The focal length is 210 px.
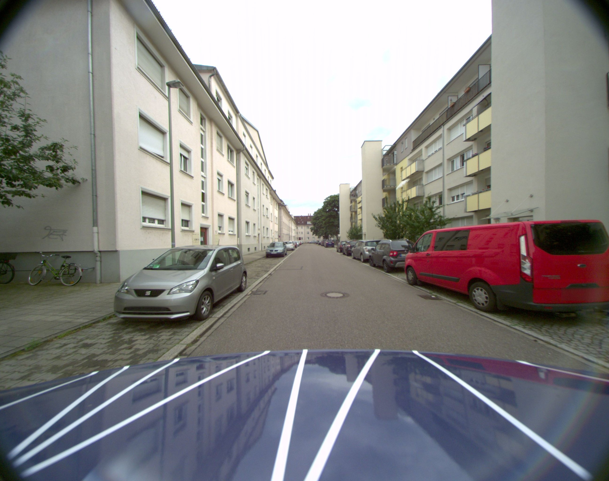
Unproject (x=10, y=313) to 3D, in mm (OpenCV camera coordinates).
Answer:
(-6495, 1556, 4704)

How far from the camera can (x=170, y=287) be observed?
156 inches

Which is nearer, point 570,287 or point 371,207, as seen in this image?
point 570,287

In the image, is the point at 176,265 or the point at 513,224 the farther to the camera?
the point at 513,224

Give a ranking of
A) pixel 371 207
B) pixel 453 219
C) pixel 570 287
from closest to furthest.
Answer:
pixel 570 287
pixel 453 219
pixel 371 207

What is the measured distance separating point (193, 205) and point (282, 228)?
4203 cm

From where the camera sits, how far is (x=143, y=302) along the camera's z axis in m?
3.73

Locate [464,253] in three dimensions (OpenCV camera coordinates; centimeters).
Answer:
(384, 26, 517)

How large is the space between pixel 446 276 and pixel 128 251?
10.4 meters

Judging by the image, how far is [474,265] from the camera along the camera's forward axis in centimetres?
484

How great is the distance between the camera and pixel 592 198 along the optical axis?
8.03 m

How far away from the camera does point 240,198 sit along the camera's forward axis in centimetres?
1996

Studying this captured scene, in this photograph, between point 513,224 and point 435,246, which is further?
point 513,224

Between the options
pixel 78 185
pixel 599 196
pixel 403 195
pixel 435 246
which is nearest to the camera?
pixel 435 246

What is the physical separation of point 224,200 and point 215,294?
44.6 ft

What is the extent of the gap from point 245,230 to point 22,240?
14329 mm

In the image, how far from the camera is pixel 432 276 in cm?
634

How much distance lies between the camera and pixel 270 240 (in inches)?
1392

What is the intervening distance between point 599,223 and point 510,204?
8.64 ft

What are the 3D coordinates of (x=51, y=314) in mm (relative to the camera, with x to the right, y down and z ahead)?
(-5579, 1576, 4690)

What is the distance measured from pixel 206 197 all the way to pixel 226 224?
132 inches

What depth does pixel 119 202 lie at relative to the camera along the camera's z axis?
7457 mm

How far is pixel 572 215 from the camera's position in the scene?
8.05m
